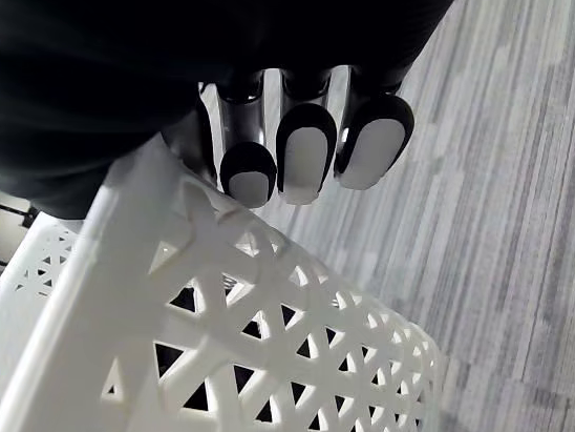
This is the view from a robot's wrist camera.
Of the spot at pixel (545, 209) and the spot at pixel (185, 397), the one sitting further away is the spot at pixel (545, 209).
From where the picture was taken, the spot at pixel (141, 130) is about 52 millimetres away.
Measured from the camera, the spot at pixel (280, 185) is 111 millimetres away.
Relative to the camera, the spot at pixel (458, 341) sits at a depth of 635 millimetres.
